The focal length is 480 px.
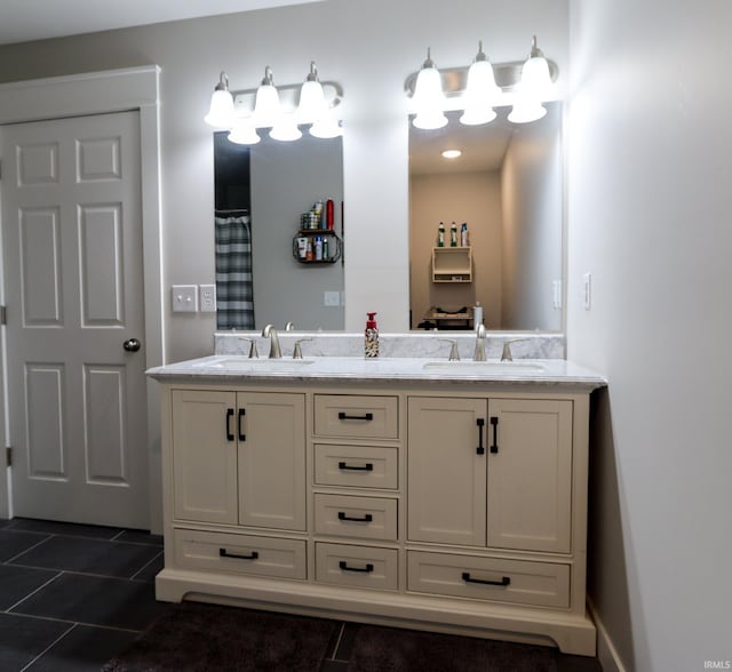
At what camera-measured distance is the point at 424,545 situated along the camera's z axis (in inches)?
61.6

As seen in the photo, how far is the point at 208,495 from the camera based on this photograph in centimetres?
173

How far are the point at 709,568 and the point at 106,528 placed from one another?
8.13ft

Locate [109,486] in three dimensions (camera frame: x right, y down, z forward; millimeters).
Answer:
(-1263, 740, 2371)

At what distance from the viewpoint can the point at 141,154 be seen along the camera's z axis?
7.37ft

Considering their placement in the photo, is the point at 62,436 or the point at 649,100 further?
the point at 62,436

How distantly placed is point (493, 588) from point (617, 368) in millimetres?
785

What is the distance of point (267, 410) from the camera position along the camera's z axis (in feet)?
5.48

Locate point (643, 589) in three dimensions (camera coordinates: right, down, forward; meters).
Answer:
(0.67, 0.61, 1.16)

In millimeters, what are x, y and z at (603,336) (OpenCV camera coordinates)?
(726, 2, 1476)

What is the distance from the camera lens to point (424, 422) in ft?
5.11

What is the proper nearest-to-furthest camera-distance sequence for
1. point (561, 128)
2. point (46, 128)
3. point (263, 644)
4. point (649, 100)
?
point (649, 100)
point (263, 644)
point (561, 128)
point (46, 128)

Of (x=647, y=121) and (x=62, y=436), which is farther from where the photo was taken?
(x=62, y=436)

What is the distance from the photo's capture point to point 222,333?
2.23 m

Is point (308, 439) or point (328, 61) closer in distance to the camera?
point (308, 439)

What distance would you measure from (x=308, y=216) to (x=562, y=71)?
3.86ft

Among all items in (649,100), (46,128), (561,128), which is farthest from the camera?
(46,128)

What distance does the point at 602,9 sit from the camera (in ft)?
4.77

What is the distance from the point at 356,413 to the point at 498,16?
1.67 metres

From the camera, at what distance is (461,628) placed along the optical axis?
5.06ft

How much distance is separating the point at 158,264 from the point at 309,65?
1117 mm

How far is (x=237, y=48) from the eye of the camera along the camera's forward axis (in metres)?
2.16

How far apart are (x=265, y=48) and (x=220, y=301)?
1141mm
